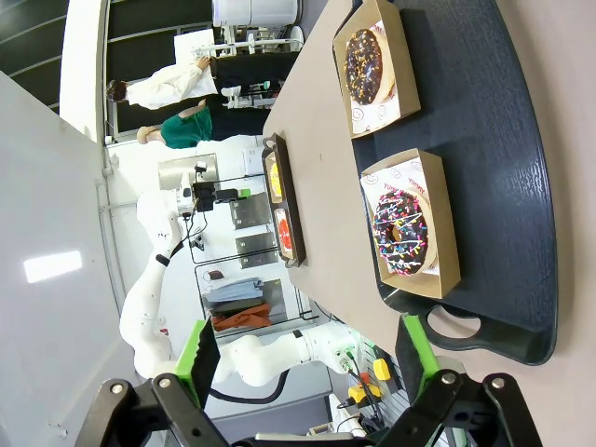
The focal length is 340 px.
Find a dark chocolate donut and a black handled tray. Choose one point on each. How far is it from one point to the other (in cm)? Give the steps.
Dark chocolate donut: at (400, 232), depth ≈ 34.1 cm
Black handled tray: at (475, 121), depth ≈ 25.2 cm
Gap across the image ≈ 10.5 cm
Depth gap = 34.1 - 25.2 = 8.9 cm
Distance = √(gap across the image² + depth gap²) = √(10.5² + 8.9²) = 13.8 cm
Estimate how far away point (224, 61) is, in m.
2.217
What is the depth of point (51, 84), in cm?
327.4
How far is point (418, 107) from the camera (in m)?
0.315
